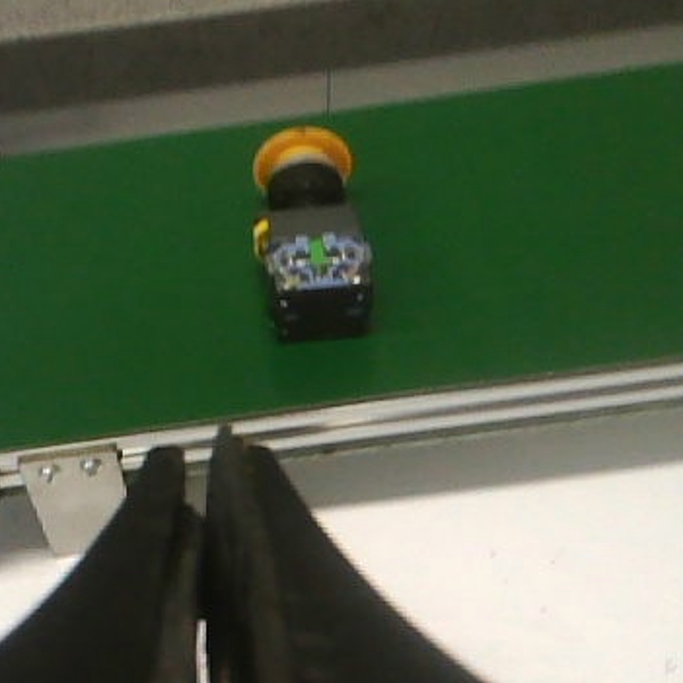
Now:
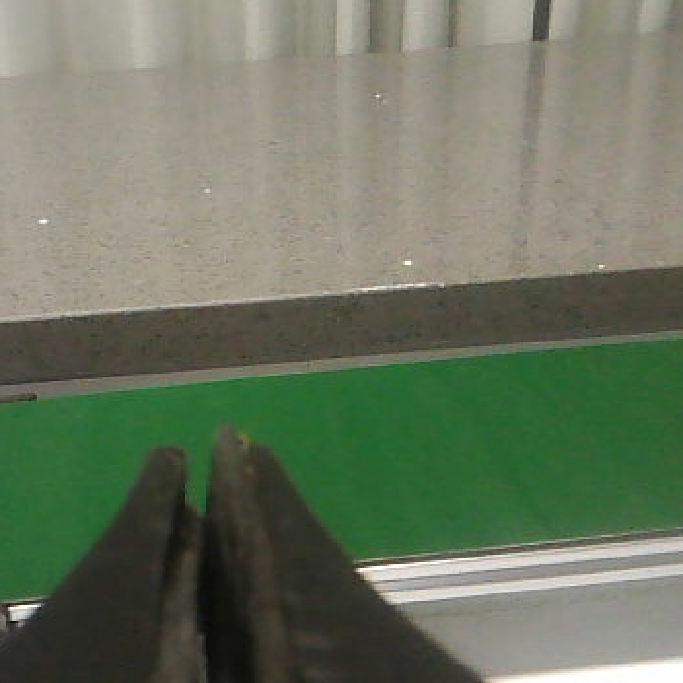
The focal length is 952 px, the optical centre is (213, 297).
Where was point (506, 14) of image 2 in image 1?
out of view
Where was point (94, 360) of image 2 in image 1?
[65, 89]
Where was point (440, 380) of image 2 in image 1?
[496, 118]
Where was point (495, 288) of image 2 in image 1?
out of view
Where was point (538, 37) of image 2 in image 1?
out of view
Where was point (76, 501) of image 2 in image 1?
[55, 308]
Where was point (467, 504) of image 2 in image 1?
[524, 308]
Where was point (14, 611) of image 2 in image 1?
out of view
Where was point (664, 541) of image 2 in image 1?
out of view
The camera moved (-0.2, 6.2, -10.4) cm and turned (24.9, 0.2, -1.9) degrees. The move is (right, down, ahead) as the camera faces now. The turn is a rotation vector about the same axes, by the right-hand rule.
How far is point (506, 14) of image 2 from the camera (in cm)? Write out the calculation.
Same point in image 1: out of view, so can't triangulate
Depth by eye ≈ 111.0 cm
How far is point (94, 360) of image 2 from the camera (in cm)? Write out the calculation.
Same point in image 1: (65, 89)
Lens distortion: small
With the camera's turn undone = (65, 89) rotated by (-24.9, -0.2, 1.9) degrees = (62, 504)
Shift in y = 504 - 360 = 144 px
Pixels from centre = 504 - 297 = 207 px
Depth = (focal length * move down - pixels from centre * move ahead) / shift = (952 * 6.2 - 207 * (-10.4)) / 144 = (5902.4 - (-2152.8)) / 144 = 8055.2 / 144 = 55.9 cm
